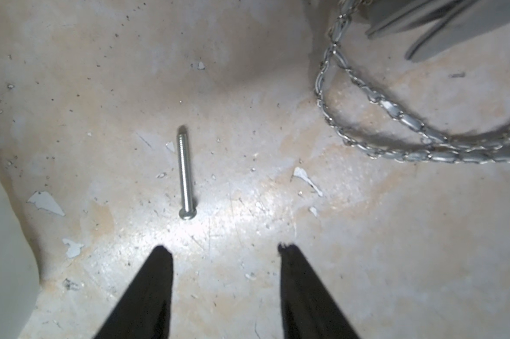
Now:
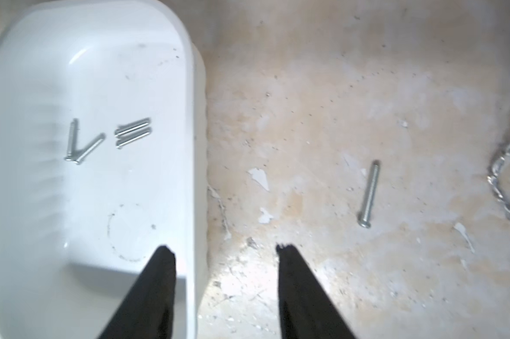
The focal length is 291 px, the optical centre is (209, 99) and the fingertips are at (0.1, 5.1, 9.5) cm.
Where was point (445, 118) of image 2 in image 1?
[247, 39]
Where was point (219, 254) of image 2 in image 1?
[38, 313]
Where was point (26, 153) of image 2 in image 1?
out of view
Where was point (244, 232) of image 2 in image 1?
[56, 276]
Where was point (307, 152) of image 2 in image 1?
[92, 147]
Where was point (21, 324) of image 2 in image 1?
out of view
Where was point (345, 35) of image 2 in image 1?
out of view
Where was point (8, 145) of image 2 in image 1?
out of view
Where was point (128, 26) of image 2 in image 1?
out of view
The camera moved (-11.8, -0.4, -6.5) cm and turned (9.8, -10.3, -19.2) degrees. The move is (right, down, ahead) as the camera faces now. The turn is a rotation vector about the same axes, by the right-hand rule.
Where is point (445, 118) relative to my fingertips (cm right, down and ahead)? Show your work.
Match in image 1: (247, 39)
Lens distortion: small
Without the rotation = (247, 39) rotated by (-9.8, 10.3, 19.2) degrees = (310, 112)
Parallax in x = 310 - 445 = -135 px
Pixels from centre = 310 - 209 = 101 px
Depth = (focal length * move right - pixels from centre * move ahead) / parallax = (291 * (-11.8) - 101 * (-6.5)) / (-135) = (-3433.8 - (-656.5)) / (-135) = -2777.3 / (-135) = 20.6 cm
Right of the camera = (x - centre x) * depth / focal length = (445 - 209) * 20.6 / 291 = 16.7 cm
Down from the camera = (y - centre y) * depth / focal length = (118 - 99) * 20.6 / 291 = 1.3 cm
Offset = (right, down, depth) - fingertips = (16.7, 1.3, 20.6) - (0.1, 5.1, 9.5) = (16.6, -3.8, 11.1) cm
Between the fingers? no
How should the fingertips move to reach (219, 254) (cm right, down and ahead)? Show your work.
Match in image 1: (38, 313)
Lens distortion: small
Without the rotation = (38, 313) rotated by (-9.8, 10.3, 19.2) degrees = (18, 304)
Parallax in x = 18 - 219 = -201 px
Pixels from centre = 18 - 209 = -191 px
Depth = (focal length * move right - pixels from centre * move ahead) / parallax = (291 * (-11.8) - (-191) * (-6.5)) / (-201) = (-3433.8 - 1241.5) / (-201) = -4675.3 / (-201) = 23.3 cm
Right of the camera: about 0.8 cm
Down from the camera: about 11.6 cm
Offset = (right, down, depth) - fingertips = (0.8, 11.6, 23.3) - (0.1, 5.1, 9.5) = (0.7, 6.5, 13.8) cm
Between the fingers? no
